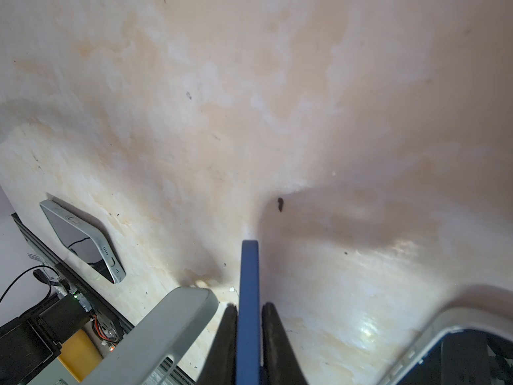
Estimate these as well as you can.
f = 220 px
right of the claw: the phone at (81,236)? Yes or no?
No

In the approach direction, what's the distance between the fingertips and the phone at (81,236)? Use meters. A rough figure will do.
~0.14 meters

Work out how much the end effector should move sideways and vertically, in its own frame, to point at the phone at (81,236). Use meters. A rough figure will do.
0.20 meters left; 0.07 meters down

